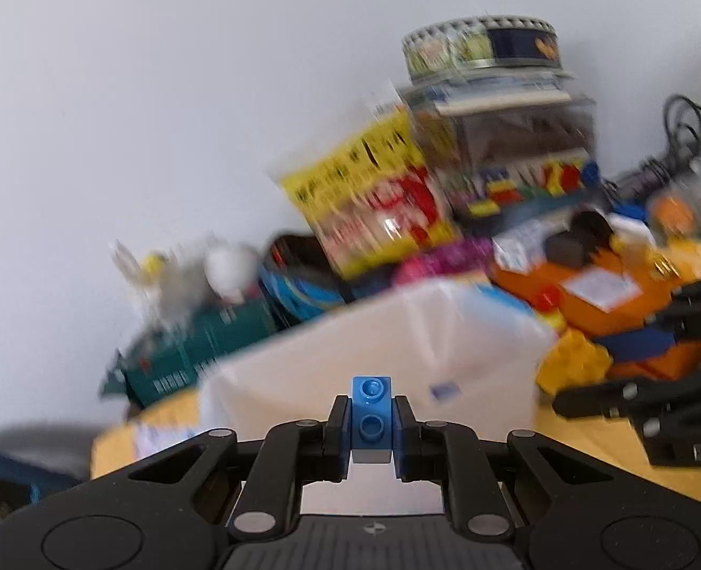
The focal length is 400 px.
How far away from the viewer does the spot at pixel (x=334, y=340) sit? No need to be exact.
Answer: 15 in.
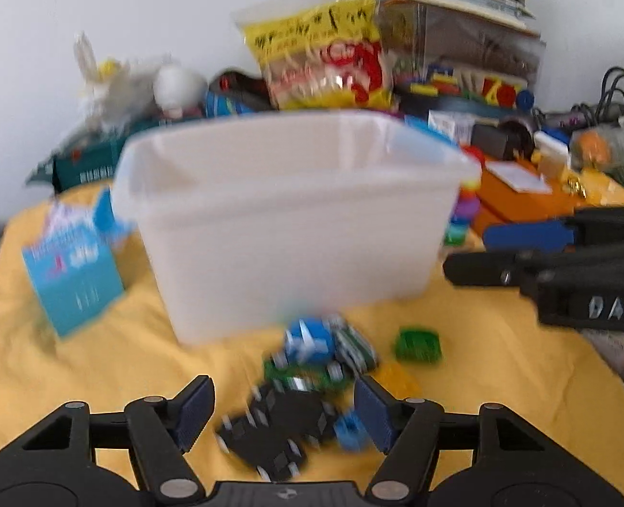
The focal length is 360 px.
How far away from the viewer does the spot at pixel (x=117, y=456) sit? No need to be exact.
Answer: 7 in.
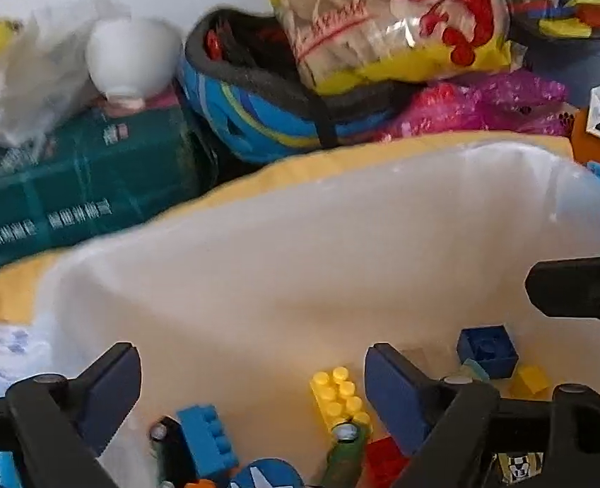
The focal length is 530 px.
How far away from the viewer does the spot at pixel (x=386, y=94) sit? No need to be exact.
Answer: 19 in.
